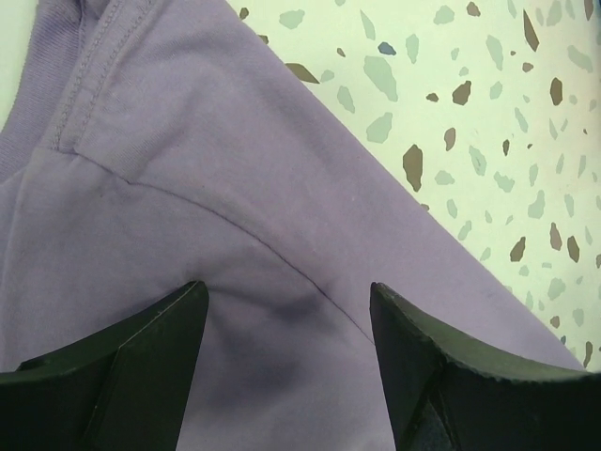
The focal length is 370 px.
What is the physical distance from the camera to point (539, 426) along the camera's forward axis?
0.161 feet

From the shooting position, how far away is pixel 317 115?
16.7cm

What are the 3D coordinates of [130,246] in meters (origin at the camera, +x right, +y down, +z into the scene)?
(-0.065, 0.007, 0.136)

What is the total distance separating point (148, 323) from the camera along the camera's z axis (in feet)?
0.318

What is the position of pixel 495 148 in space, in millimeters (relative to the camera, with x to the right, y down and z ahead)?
(118, -50, 227)

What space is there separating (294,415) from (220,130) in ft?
0.434

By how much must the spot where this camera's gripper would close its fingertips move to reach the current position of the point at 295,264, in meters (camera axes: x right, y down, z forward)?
(0.003, -0.008, 0.015)

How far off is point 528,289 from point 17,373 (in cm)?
26.8

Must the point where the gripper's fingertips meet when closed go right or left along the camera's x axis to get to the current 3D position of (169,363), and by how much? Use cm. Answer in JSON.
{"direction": "left", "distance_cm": 3.2}

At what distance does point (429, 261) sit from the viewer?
20.0cm

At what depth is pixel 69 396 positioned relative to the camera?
0.061m

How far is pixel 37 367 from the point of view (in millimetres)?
67

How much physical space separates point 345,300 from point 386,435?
0.081 metres

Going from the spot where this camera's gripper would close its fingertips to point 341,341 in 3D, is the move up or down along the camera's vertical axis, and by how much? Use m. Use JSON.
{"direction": "down", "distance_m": 0.031}

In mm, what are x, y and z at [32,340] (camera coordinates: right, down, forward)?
(-94, 38, 124)

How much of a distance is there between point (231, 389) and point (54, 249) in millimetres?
88

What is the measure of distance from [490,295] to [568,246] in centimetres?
9.1

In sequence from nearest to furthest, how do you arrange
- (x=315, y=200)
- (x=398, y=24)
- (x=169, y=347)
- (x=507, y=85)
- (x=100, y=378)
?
(x=100, y=378) < (x=169, y=347) < (x=315, y=200) < (x=398, y=24) < (x=507, y=85)

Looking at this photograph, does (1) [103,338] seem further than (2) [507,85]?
No

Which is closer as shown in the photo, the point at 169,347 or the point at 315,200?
the point at 169,347

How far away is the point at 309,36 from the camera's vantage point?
0.173 metres

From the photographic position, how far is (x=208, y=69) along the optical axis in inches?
5.82

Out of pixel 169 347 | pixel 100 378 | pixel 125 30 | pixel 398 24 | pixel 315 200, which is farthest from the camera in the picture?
pixel 398 24

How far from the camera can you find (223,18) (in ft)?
0.484

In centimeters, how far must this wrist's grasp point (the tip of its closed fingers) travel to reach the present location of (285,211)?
3.5

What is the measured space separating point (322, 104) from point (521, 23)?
0.167 meters

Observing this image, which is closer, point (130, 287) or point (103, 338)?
point (103, 338)
